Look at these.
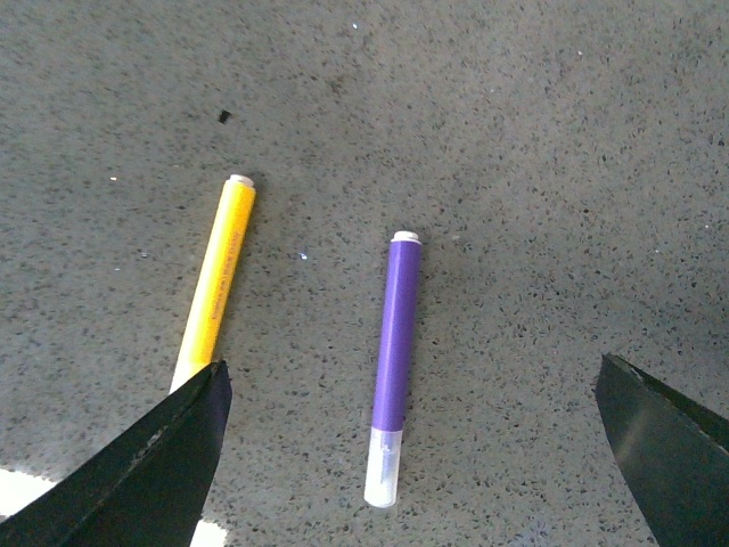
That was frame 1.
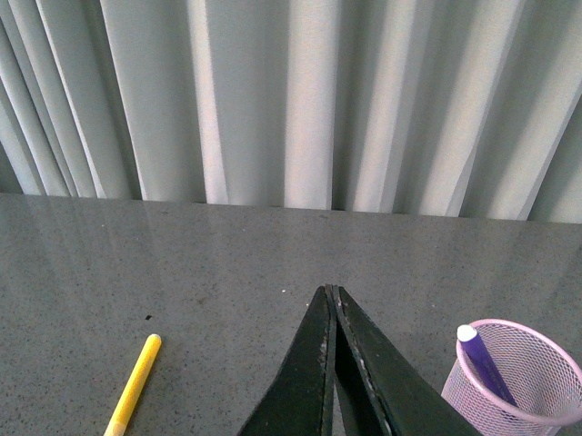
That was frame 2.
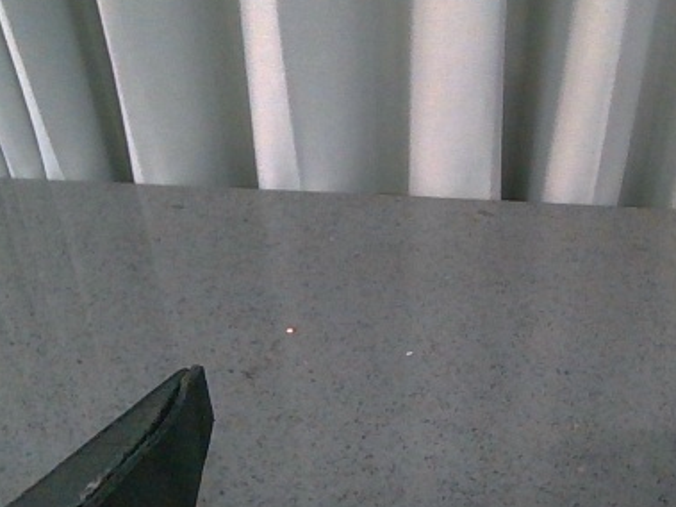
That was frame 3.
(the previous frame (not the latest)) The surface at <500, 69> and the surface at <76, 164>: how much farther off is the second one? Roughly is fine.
131 millimetres.
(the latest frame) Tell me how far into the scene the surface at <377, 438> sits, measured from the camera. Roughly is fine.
427 millimetres.
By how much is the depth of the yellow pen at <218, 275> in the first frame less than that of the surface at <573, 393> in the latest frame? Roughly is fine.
220 millimetres.
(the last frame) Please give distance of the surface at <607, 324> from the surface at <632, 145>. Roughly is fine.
229 millimetres.
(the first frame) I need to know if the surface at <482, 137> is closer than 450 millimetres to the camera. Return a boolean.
True
